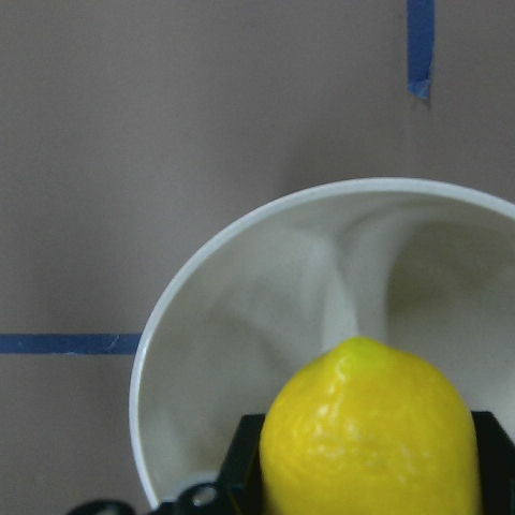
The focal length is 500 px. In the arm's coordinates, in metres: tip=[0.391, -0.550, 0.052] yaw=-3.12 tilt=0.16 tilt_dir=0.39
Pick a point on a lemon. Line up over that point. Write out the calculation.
Lemon: at (367, 431)
Going straight down, the gripper lands at: (376, 377)
Gap right in the image ≈ 0.003 m
Gap up in the image ≈ 0.020 m, ignoring height (the point only appears below the landing spot because of the viewpoint)
Image right, in the arm's axes = (cos(yaw), sin(yaw)) = (cos(-3.12), sin(-3.12)) = (-1.000, -0.022)
Image up, in the arm's axes = (-sin(yaw), cos(yaw)) = (0.022, -1.000)
Move = gap right · image right + gap up · image up = 0.003 · (-1.000, -0.022) + 0.020 · (0.022, -1.000) = (-0.003, -0.020) m
Target = tip + move = (0.391, -0.550) + (-0.003, -0.020) = (0.388, -0.570) m
Distance to move = √((-0.003)² + (-0.020)²) = 0.02022 m
Already lined up (within 0.02 m)? 0.02022 ≥ 0.02, so no
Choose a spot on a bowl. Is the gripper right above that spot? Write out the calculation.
Bowl: at (446, 273)
Going straight down, the gripper lands at: (376, 377)
Gap right in the image ≈ 0.029 m
Gap up in the image ≈ 0.046 m
Image right, in the arm's axes = (cos(yaw), sin(yaw)) = (cos(-3.12), sin(-3.12)) = (-1.000, -0.022)
Image up, in the arm's axes = (-sin(yaw), cos(yaw)) = (0.022, -1.000)
Move = gap right · image right + gap up · image up = 0.029 · (-1.000, -0.022) + 0.046 · (0.022, -1.000) = (-0.028, -0.047) m
Target = tip + move = (0.391, -0.550) + (-0.028, -0.047) = (0.363, -0.597) m
Distance to move = √((-0.028)² + (-0.047)²) = 0.055 m
Lined up (within 0.02 m)? 0.055 ≥ 0.02, so no
